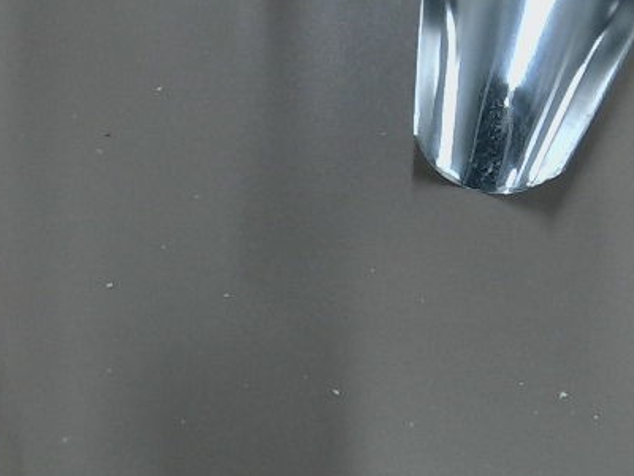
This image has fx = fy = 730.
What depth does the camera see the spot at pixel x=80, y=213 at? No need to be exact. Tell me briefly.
Somewhere near 14 inches.
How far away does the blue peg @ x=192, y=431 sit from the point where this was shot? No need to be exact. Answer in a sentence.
I can't answer that: there isn't a blue peg in the photo.
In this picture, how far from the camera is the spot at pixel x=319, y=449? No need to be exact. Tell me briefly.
The depth is 13 inches.
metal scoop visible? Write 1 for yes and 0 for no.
1
